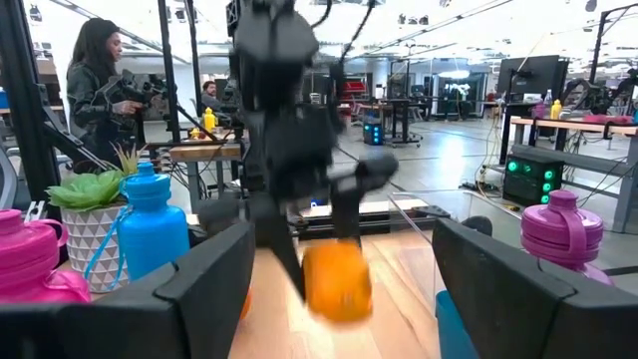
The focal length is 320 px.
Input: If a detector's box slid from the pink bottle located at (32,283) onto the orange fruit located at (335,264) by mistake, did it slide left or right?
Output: right
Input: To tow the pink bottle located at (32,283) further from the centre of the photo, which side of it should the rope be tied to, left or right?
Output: left
